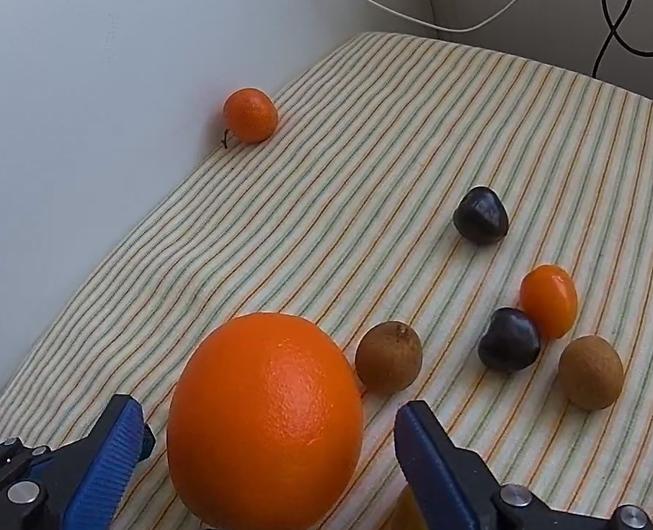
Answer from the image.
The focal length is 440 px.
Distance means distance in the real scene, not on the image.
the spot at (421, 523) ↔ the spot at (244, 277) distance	14.4 centimeters
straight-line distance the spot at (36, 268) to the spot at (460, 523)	25.8 centimeters
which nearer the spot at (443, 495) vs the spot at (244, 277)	the spot at (443, 495)
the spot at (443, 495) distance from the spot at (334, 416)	4.7 centimeters
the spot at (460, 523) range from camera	7.0 centimeters
